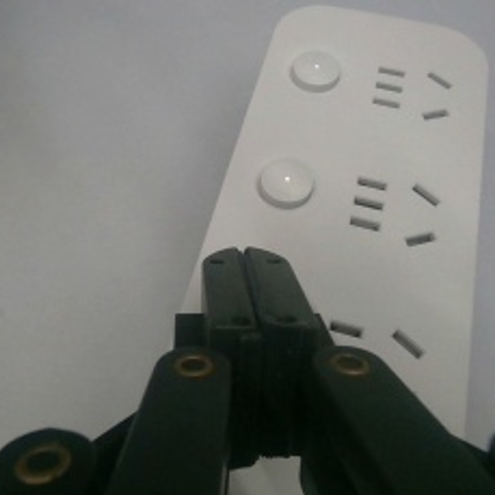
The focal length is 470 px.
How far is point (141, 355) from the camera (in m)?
0.14
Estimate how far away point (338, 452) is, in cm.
6.2
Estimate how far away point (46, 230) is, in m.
0.16
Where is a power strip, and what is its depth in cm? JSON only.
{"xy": [351, 193], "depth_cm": 12.7}
